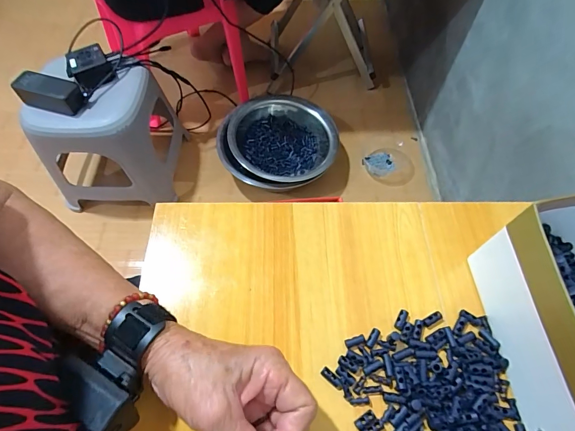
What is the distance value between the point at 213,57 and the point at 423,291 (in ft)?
3.733

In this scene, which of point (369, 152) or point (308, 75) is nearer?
point (369, 152)

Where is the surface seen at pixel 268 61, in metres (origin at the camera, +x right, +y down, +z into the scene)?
(-0.066, -0.520, 1.188)

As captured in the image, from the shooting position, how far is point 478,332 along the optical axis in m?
0.333

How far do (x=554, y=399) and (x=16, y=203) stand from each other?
1.507 ft

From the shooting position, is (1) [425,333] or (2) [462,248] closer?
(1) [425,333]

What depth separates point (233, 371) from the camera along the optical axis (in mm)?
245

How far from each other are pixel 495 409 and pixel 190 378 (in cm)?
25.1

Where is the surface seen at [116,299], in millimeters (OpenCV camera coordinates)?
(-134, 66, 272)

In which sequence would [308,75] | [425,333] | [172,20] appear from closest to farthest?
1. [425,333]
2. [172,20]
3. [308,75]

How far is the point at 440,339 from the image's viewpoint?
329 millimetres

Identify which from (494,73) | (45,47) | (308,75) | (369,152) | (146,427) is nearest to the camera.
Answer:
(146,427)

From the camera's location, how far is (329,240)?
38.0 cm

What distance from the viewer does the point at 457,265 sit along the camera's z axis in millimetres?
366

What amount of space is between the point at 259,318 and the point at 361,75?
3.656 ft

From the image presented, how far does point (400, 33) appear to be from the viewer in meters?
1.384

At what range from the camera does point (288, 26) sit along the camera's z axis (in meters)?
1.309

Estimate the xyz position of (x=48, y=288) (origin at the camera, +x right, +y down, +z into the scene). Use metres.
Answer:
(-0.185, 0.057, 0.266)

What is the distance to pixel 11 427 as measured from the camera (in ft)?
0.635

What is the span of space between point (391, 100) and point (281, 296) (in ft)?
3.523

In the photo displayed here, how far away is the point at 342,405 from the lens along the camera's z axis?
0.304m

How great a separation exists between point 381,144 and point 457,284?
78.6 centimetres

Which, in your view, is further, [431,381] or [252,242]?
[252,242]
